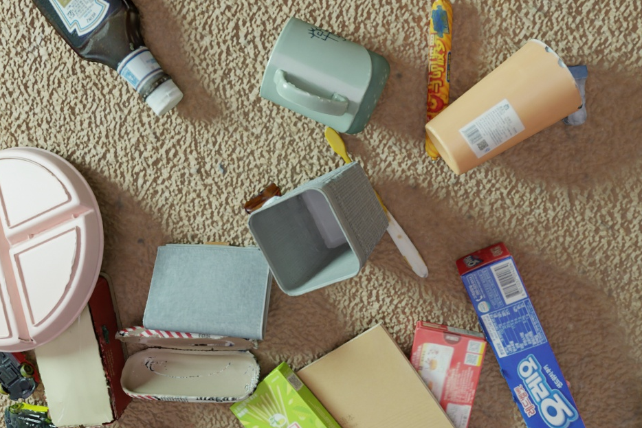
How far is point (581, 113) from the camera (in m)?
0.59
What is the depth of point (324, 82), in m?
0.55
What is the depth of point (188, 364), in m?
0.67
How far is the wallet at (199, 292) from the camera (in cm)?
68.5
